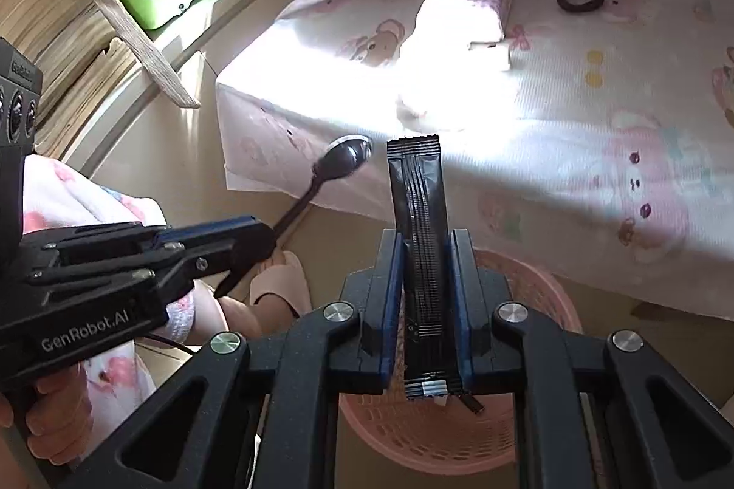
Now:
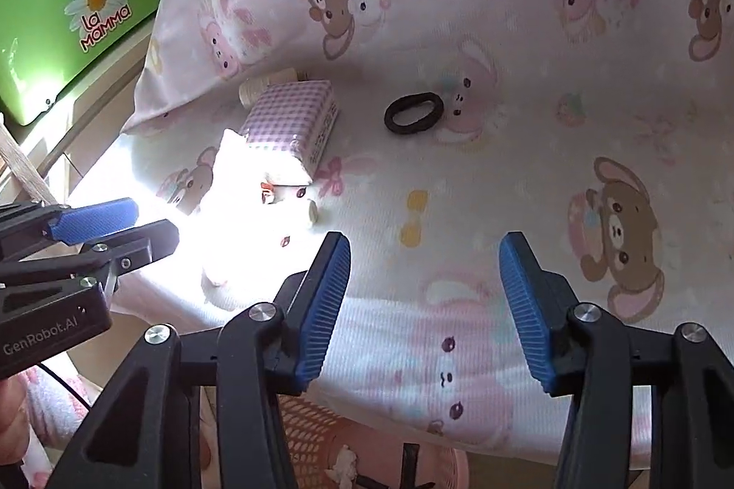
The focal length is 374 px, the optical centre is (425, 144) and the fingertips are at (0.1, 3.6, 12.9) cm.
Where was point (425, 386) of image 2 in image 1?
[619, 189]
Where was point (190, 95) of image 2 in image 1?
out of view
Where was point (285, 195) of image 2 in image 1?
[477, 49]
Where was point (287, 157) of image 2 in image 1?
[488, 12]
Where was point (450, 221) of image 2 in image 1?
[624, 73]
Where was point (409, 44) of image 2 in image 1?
out of view
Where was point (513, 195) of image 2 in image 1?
[669, 61]
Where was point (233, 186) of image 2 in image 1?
[435, 35]
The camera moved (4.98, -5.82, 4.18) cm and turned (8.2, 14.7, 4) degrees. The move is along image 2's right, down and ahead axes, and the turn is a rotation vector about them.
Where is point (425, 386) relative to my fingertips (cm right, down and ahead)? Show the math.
In image 1: (619, 189)
Lens distortion: too large to triangulate
Depth by eye ≈ 12.8 cm
Right of the camera ≈ 0.0 cm
Down from the camera ≈ 9.7 cm
From the fingertips = (right, down, depth) − fingertips = (0.0, 9.7, 12.8) − (0.1, 3.6, 12.9) = (-0.1, 6.1, -0.1) cm
Is that point where the fingertips would close? no
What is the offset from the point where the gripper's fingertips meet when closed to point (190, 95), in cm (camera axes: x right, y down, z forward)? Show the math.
In image 1: out of view, so can't triangulate
Depth by eye ≈ 27.4 cm
Right of the camera ≈ -20.2 cm
Down from the camera ≈ -4.3 cm
From the fingertips = (right, down, depth) − fingertips = (-20.2, -4.3, 27.4) − (0.1, 3.6, 12.9) = (-20.3, -7.9, 14.5) cm
Is that point where the fingertips would close? no
